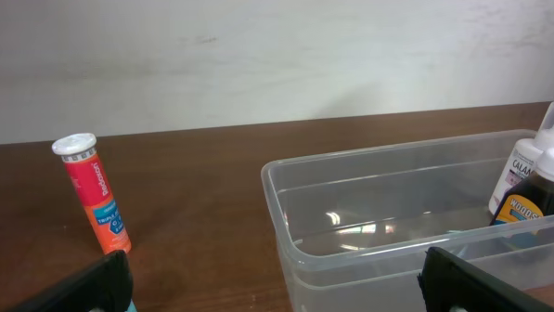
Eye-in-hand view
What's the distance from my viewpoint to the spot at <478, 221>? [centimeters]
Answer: 35.1 centimetres
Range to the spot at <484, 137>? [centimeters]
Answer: 32.7 centimetres
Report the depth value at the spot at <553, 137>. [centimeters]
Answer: 28.4 centimetres
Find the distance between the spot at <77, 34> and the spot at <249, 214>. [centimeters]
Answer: 44.8 centimetres
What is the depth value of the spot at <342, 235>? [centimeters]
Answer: 34.2 centimetres
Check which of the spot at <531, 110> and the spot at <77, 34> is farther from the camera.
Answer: the spot at <531, 110>
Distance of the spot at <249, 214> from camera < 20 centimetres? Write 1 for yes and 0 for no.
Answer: 0
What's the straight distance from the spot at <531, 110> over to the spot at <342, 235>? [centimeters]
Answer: 60.6 centimetres
